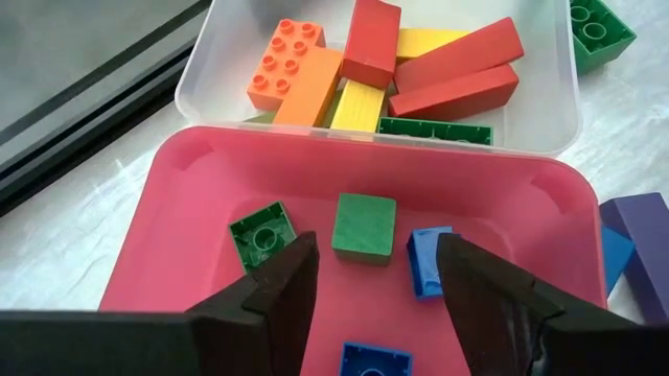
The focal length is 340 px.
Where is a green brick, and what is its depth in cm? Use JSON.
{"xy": [461, 132], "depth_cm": 19.0}
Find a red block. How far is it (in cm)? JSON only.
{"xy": [488, 47], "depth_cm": 20.2}
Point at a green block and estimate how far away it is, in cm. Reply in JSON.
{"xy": [363, 231], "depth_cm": 16.9}
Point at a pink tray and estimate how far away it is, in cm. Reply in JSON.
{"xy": [516, 202], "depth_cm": 16.6}
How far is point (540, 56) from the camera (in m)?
0.186
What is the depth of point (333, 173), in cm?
17.6
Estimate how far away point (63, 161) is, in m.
0.233
